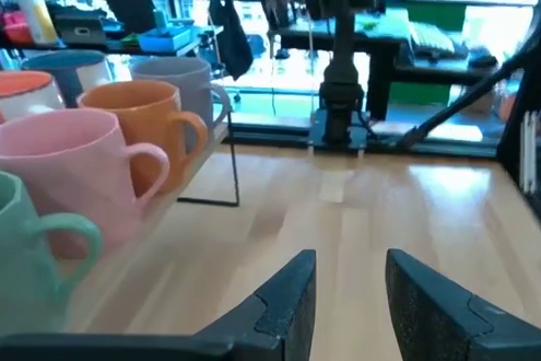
Determine how far the end effector tips are from the handle at pixel (137, 149).
[A] 526 millimetres [B] 1113 millimetres [C] 249 millimetres
C
what correction lines the end effector up with the blue mug at pixel (79, 69)? horizontal and vertical
[A] 262 millimetres to the left, 60 millimetres down [B] 262 millimetres to the left, 60 millimetres up [C] 262 millimetres to the right, 60 millimetres up [D] 262 millimetres to the right, 60 millimetres down
B
Does the end effector have to travel left to line up with the amber orange mug at pixel (152, 93)?
[A] No [B] Yes
B
What advance is still needed to bring the fingertips level with the amber orange mug at pixel (152, 93)?
[A] 265 millimetres [B] 545 millimetres [C] 129 millimetres [D] 63 millimetres
A
How far forward along the tool axis does the blue mug at pixel (79, 69) sit relative to the gripper's fingertips?
[A] 297 millimetres [B] 532 millimetres [C] 166 millimetres [D] 93 millimetres
A
